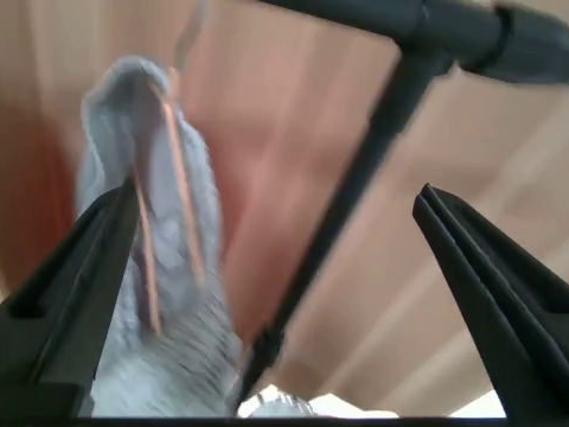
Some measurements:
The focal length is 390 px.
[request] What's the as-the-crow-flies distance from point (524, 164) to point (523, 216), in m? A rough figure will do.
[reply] 0.12 meters
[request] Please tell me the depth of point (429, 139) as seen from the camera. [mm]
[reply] 537 millimeters
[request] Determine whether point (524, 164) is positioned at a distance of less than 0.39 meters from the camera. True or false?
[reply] false
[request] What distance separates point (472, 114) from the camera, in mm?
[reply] 517 millimeters
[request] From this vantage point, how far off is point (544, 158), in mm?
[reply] 589 millimeters
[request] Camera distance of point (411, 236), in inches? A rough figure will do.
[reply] 27 inches
